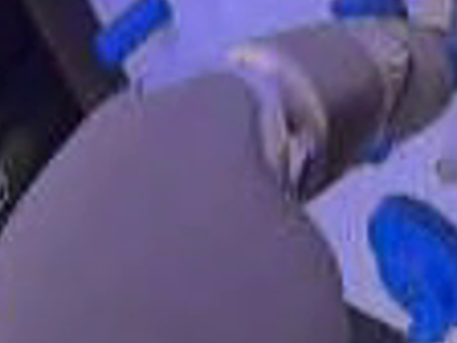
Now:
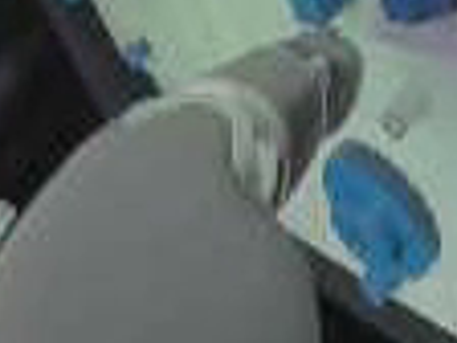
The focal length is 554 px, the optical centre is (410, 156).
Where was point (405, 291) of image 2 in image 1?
[452, 341]
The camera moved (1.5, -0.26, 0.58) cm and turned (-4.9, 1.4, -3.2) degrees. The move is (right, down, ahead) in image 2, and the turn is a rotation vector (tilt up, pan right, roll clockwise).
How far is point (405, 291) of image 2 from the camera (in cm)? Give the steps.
Same point in image 1: (452, 341)
Lens distortion: too large to triangulate
Depth by eye: about 29.6 cm
